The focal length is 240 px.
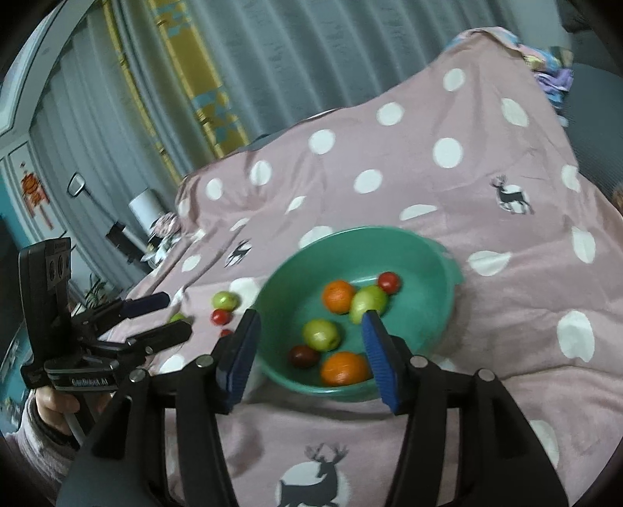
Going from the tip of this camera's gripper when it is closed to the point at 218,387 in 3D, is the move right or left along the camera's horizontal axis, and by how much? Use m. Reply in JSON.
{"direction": "left", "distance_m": 0.033}

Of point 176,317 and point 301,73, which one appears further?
point 301,73

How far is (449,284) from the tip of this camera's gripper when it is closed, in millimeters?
120

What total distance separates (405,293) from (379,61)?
0.978 metres

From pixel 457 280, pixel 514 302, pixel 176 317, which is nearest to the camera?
pixel 457 280

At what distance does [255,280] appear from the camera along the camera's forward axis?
0.390 meters

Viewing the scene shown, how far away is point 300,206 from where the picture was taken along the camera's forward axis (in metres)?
0.590

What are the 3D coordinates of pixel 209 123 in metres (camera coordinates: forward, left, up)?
(0.949, 0.501, 0.636)

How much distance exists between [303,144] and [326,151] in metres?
0.070

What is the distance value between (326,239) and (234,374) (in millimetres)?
245

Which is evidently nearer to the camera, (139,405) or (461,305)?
(139,405)

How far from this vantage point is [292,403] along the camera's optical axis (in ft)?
0.694

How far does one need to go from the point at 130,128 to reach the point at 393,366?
166.7 centimetres

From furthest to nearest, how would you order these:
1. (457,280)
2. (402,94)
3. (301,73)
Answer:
(301,73), (402,94), (457,280)

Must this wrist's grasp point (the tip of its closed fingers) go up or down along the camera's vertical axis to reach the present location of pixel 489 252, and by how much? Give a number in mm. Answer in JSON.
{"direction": "up", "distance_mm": 39}

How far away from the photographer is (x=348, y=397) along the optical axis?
0.167 m

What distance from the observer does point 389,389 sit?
0.236 feet

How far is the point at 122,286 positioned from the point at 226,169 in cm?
223.0

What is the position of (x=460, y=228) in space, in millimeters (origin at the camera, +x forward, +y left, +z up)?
(318, -228, 40)

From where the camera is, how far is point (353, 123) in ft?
1.840

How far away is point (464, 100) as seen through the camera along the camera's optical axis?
14.26 inches

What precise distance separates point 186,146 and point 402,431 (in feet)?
4.356

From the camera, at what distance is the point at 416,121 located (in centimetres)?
46.4

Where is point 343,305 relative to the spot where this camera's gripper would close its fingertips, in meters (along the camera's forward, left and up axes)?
(0.150, -0.035, -0.024)

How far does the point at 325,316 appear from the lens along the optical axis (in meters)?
0.298

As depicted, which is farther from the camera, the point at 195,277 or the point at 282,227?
the point at 282,227

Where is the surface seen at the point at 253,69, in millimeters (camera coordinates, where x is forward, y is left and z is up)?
(807, 267, 828)
